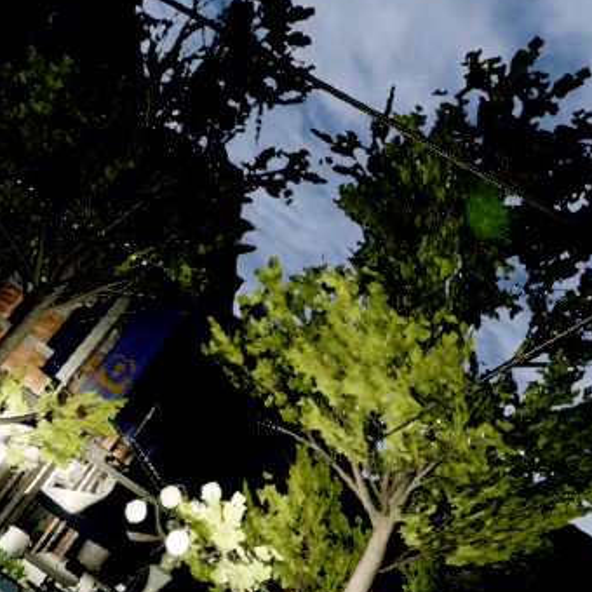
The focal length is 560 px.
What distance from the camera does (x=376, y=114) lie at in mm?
2361

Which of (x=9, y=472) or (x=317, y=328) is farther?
(x=9, y=472)

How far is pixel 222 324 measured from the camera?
18743 millimetres

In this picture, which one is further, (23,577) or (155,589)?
(23,577)

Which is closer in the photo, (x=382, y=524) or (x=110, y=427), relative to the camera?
(x=382, y=524)

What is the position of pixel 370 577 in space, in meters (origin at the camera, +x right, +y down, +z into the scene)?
(0.85, 3.22, 6.33)

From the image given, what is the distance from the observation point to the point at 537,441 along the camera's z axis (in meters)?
6.81

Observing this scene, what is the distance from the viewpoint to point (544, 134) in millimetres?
7461

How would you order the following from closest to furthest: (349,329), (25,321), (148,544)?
(349,329), (25,321), (148,544)

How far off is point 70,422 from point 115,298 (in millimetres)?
2985

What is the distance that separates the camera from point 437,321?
6.37 metres

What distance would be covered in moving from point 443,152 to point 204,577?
5558 mm

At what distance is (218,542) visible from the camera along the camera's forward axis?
592cm

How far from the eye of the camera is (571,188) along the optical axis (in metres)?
7.25

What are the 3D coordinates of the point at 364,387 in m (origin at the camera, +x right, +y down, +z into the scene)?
(0.75, 1.01, 6.12)

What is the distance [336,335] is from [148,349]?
19.3 ft

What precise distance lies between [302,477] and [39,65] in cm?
595

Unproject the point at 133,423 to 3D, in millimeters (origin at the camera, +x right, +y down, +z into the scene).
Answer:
(-3924, 3097, 13223)

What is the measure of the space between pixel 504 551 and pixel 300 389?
305cm

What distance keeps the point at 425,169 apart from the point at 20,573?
29.3ft

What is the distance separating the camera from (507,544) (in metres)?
6.43

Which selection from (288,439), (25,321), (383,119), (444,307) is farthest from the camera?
(288,439)

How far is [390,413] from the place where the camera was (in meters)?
6.00
